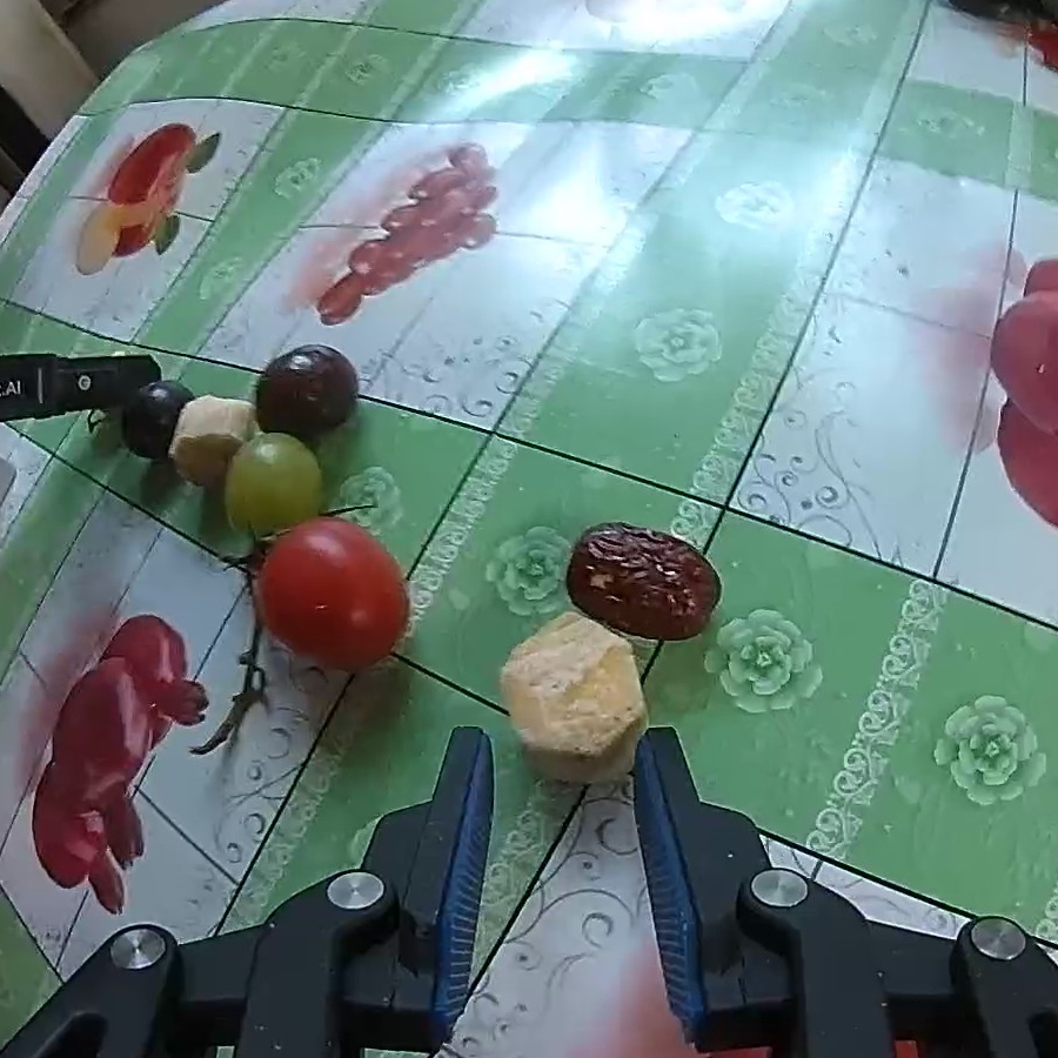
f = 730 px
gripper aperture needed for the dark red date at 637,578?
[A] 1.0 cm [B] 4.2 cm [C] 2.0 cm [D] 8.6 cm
[C]
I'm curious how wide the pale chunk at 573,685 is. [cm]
2.3 cm
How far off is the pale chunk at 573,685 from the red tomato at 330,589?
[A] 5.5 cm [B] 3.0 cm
[A]
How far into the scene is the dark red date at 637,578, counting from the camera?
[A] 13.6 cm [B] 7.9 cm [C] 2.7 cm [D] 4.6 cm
[A]
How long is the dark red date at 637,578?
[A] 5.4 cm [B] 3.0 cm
[B]
